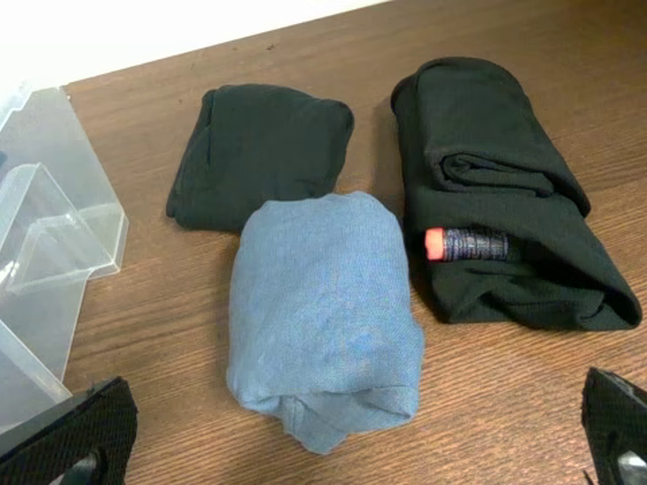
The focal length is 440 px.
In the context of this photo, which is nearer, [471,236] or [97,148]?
[471,236]

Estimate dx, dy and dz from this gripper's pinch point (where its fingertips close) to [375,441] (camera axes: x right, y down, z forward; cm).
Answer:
(2.2, 6.3, 11.7)

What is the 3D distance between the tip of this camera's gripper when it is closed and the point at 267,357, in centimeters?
10.2

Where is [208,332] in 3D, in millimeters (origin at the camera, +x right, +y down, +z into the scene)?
(-70, 55, 269)

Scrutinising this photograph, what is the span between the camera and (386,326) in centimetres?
18.7

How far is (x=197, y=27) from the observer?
0.550 metres

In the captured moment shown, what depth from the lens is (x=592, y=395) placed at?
3.28 inches

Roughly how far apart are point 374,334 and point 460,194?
113 millimetres

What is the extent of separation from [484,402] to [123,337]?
8.42 inches

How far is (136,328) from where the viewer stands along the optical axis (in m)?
0.278

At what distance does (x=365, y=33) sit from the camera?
0.533m

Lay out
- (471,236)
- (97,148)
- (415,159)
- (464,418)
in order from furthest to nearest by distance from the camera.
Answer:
(97,148), (415,159), (471,236), (464,418)

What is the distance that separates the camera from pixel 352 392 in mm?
183

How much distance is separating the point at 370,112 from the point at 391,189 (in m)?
0.113

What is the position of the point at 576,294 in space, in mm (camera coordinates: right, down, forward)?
(131, 27, 219)

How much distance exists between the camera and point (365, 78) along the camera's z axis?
454 mm

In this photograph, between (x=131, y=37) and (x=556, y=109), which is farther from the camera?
(x=131, y=37)

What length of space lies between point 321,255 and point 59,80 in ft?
1.674

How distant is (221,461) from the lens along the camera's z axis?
21.7 centimetres

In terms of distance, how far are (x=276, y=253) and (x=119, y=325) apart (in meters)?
0.133

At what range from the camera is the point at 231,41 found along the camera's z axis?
0.567 m

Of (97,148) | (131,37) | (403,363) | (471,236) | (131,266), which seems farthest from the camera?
(131,37)

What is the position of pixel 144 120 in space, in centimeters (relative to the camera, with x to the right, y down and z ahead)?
(-18.3, -12.5, 45.5)

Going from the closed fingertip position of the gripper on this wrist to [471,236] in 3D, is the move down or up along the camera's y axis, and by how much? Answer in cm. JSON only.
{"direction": "up", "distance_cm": 3.8}

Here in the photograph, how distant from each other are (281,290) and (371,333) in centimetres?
4.8

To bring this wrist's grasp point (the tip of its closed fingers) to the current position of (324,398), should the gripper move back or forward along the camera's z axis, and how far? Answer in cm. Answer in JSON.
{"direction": "forward", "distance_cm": 9.1}
